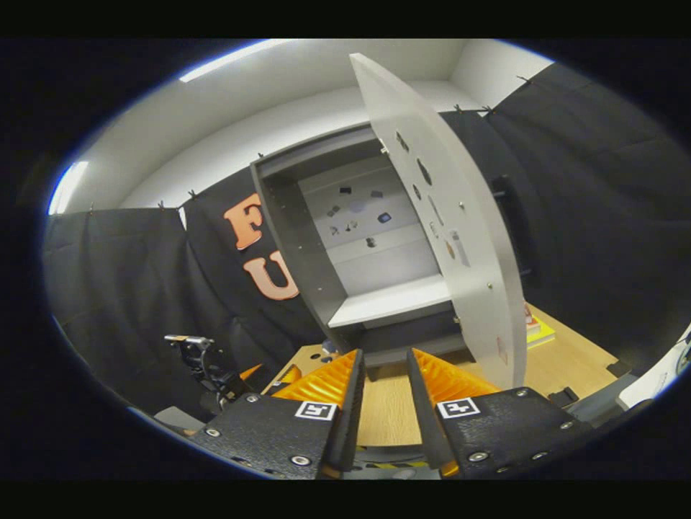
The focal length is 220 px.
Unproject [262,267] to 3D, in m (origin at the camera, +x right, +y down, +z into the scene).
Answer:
(-0.460, 0.042, 1.130)

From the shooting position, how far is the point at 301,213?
79.2 cm

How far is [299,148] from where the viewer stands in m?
0.55

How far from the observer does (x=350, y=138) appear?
54.6 cm

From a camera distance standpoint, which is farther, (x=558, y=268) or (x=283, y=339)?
(x=283, y=339)

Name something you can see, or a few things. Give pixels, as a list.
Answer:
- door (454, 238)

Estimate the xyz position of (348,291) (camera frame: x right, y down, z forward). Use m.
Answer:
(0.010, 0.158, 0.948)

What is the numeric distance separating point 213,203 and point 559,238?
195.8 centimetres

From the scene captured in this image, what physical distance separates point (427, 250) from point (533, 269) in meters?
0.63

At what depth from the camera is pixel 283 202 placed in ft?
2.17

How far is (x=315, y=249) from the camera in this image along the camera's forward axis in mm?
802

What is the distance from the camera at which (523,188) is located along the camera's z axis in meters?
0.74

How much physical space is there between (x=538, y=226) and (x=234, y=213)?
5.356ft

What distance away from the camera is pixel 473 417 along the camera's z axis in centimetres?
4.6

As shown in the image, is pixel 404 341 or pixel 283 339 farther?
pixel 283 339

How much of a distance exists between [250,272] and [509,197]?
1433 mm

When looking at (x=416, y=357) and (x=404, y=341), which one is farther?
(x=404, y=341)

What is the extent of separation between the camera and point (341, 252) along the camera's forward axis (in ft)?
3.00
